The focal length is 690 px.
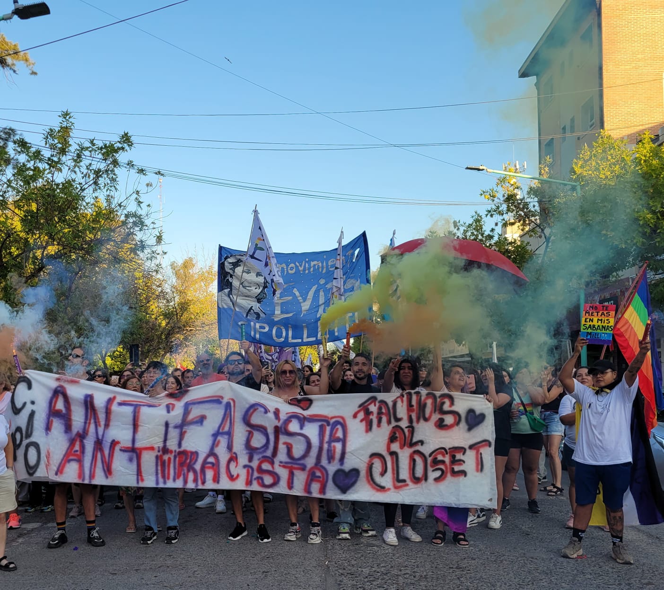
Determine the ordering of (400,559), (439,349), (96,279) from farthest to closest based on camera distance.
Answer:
(96,279), (439,349), (400,559)

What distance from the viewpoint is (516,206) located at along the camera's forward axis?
21.3 meters

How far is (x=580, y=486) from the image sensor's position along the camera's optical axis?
562 cm

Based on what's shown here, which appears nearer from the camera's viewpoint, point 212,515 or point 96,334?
point 212,515

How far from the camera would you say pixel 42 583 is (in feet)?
16.5

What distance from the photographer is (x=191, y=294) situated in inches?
1474

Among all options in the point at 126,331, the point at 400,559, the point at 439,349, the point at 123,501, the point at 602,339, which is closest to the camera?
the point at 400,559

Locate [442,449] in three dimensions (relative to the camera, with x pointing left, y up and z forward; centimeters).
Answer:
(-100, -139, 623)

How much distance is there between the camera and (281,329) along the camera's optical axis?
34.3 feet

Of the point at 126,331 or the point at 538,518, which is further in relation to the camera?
the point at 126,331

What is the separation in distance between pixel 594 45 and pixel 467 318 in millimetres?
23351

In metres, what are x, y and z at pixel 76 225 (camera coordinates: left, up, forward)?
(4.35, 1.18, 11.72)

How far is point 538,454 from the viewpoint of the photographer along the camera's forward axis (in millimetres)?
7504

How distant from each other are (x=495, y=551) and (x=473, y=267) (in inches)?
117

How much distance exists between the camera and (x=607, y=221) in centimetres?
1694

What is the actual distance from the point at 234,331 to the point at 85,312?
4.54 m

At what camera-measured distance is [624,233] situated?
16.7m

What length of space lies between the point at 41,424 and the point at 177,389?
1540mm

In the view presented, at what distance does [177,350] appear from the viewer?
116ft

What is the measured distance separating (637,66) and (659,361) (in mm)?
22485

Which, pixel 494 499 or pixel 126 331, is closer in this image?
pixel 494 499

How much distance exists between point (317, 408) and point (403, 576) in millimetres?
1845

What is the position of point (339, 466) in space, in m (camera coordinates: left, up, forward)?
(-0.07, -1.57, 6.32)
